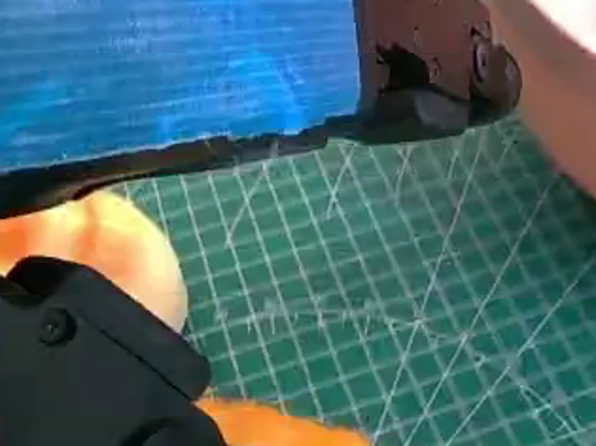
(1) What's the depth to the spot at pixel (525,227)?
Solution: 0.246 m
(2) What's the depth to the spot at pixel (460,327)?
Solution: 0.226 m
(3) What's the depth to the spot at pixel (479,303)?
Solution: 0.230 m
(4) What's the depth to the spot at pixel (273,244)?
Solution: 0.250 m
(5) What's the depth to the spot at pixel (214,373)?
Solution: 0.225 m
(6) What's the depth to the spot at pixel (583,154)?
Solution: 0.194 m
